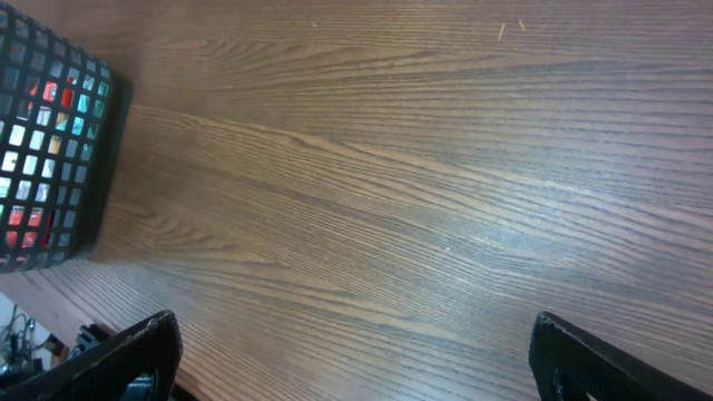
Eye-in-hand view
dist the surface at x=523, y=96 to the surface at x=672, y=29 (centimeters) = 12.6
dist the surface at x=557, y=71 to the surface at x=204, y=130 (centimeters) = 46.3
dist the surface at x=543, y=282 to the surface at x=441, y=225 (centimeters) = 10.4
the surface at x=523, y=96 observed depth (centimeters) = 35.4
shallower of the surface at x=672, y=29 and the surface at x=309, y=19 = surface at x=672, y=29
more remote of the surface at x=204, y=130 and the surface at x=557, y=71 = surface at x=204, y=130
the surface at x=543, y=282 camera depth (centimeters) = 32.2
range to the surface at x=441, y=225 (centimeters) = 36.8
